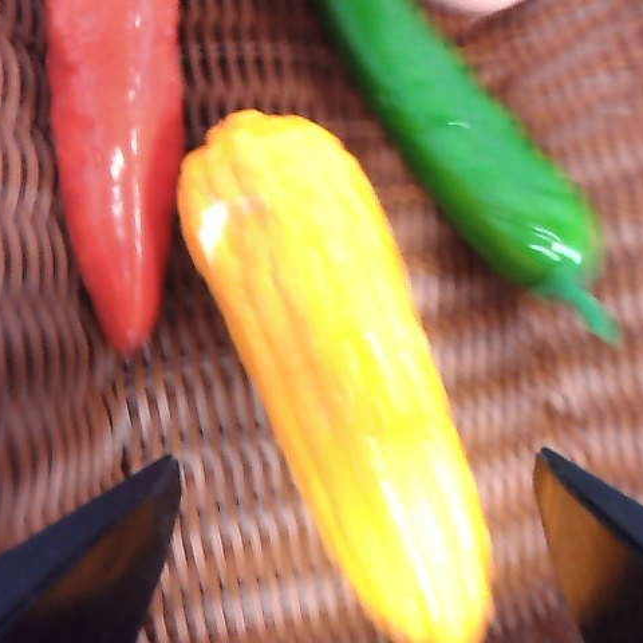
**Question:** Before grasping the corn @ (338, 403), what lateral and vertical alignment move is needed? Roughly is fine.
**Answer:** The end effector points straight at the corn @ (338, 403) after shifting 6 mm left and 5 mm up.

